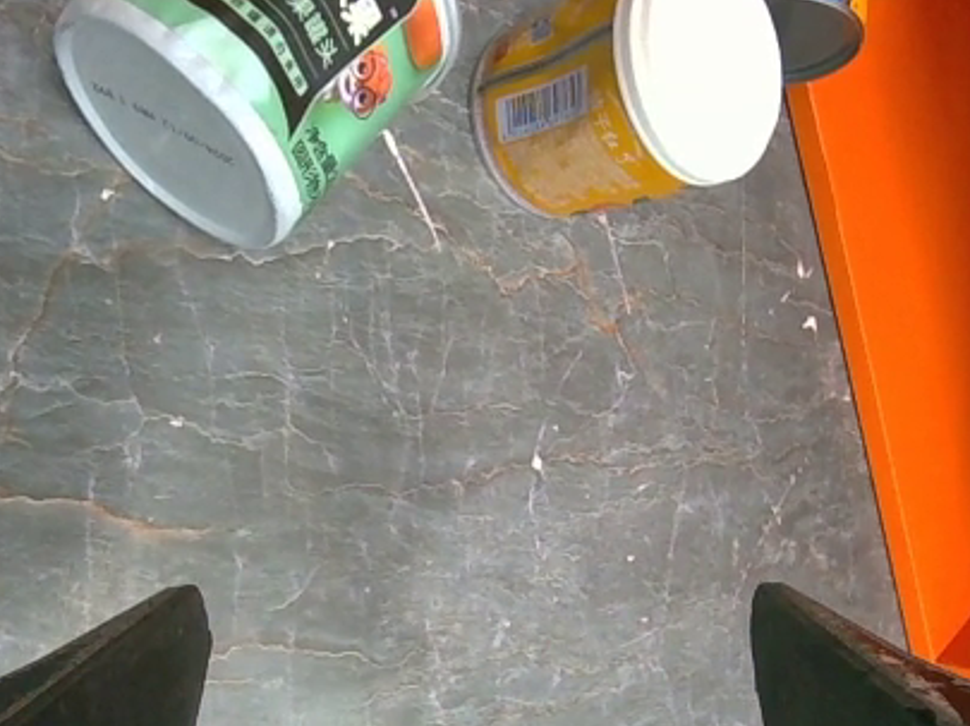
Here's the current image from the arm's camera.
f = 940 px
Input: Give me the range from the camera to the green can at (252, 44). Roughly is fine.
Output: 19 cm
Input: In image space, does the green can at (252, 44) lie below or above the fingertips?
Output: Above
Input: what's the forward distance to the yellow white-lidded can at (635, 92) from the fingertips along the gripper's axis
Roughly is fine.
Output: 16 cm
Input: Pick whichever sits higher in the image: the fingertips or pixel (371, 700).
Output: The fingertips
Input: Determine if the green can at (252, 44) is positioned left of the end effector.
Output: Yep
